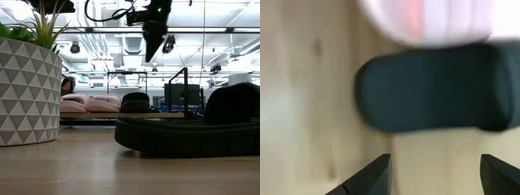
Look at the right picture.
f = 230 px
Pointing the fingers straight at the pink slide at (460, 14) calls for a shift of 3 centimeters right and 8 centimeters up.
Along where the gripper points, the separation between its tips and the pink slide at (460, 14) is 14 centimeters.
